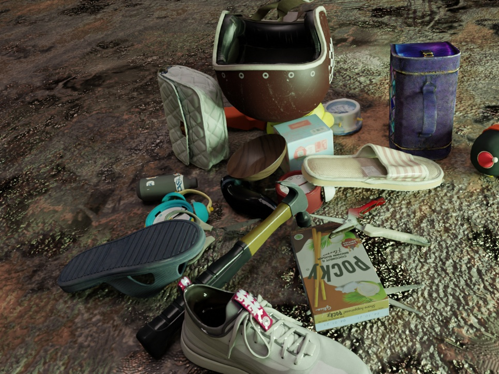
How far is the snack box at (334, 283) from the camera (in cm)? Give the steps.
Edges: (325, 223), (354, 323)
Actual span across the view ≈ 15.3 cm
Apparent span = √((354 - 325)² + (323 - 223)²) = 104 px
Focal length ≈ 480 px
Distance from the camera = focal length · actual span / apparent span = 480 · 15.3 / 104 = 70.6 cm
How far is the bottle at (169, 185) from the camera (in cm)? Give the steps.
Edges: (135, 191), (197, 183)
Actual span across the view ≈ 11.8 cm
Apparent span = √((197 - 135)² + (191 - 183)²) = 63 px
Distance from the camera = focal length · actual span / apparent span = 480 · 11.8 / 63 = 89.9 cm
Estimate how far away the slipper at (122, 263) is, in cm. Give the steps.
Edges: (60, 288), (205, 232)
Actual span across the view ≈ 23.7 cm
Apparent span = √((205 - 60)² + (288 - 232)²) = 155 px
Distance from the camera = focal length · actual span / apparent span = 480 · 23.7 / 155 = 73.4 cm
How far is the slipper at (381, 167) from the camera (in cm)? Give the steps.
Edges: (302, 162), (443, 170)
Actual span across the view ≈ 25.4 cm
Apparent span = √((443 - 302)² + (170 - 162)²) = 141 px
Distance from the camera = focal length · actual span / apparent span = 480 · 25.4 / 141 = 86.5 cm
